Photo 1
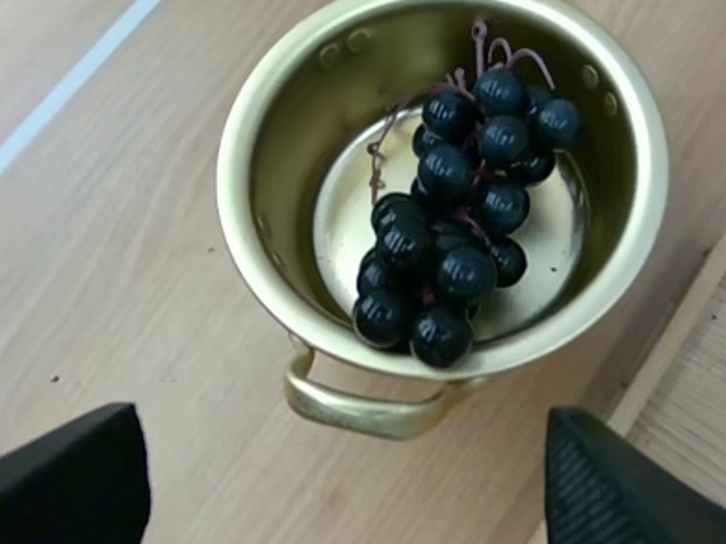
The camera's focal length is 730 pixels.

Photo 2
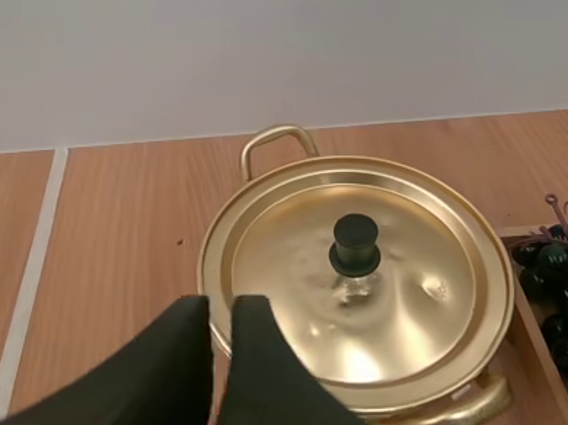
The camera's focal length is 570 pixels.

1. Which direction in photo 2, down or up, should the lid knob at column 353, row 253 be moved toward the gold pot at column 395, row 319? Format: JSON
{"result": "down"}
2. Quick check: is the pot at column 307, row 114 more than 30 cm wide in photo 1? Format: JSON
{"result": false}
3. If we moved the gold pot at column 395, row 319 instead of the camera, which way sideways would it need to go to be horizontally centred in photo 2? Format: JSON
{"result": "left"}
